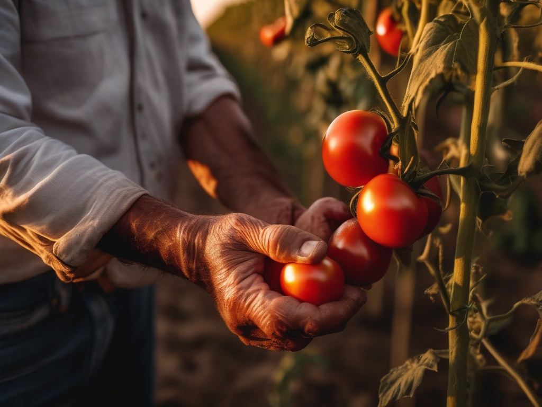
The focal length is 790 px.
the tomato near <354, 148> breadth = 7 centimetres
distance camera to the tomato near <354, 148> = 75 centimetres
